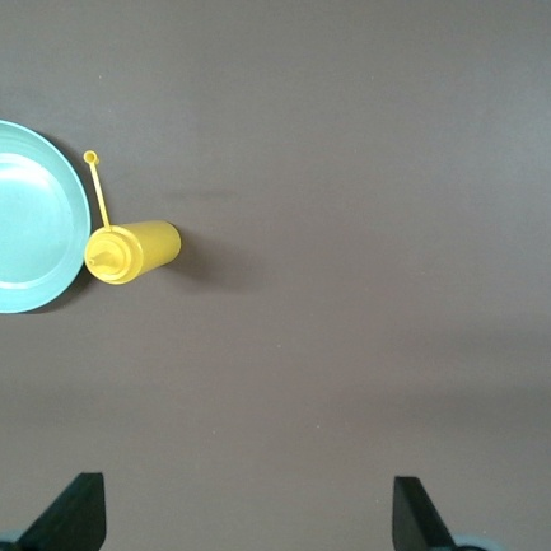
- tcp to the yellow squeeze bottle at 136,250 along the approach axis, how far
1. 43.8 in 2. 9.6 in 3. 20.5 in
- 2. 9.6 in
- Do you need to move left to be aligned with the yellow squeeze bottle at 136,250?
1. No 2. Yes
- 2. Yes
